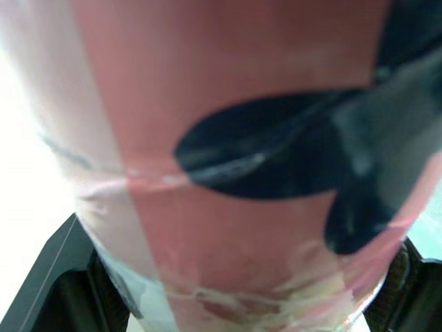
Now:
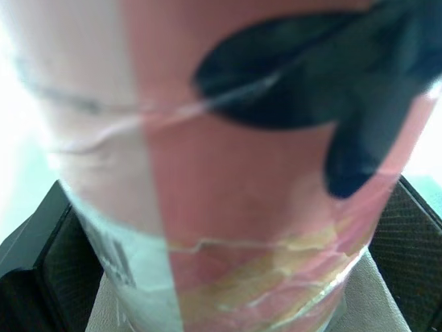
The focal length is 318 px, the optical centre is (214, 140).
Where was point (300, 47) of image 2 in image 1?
moved
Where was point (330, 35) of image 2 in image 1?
moved
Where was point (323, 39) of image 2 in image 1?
moved
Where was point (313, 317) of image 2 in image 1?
out of view
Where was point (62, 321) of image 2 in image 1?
on the gripper
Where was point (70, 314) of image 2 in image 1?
on the gripper
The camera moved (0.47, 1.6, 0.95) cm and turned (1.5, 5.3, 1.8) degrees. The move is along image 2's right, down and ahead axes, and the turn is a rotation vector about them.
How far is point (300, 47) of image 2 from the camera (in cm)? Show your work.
Same point in image 1: it moved, so can't triangulate
Estimated depth ≈ 4.5 cm
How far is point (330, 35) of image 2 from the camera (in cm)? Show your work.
Same point in image 1: it moved, so can't triangulate
Estimated depth ≈ 4.7 cm
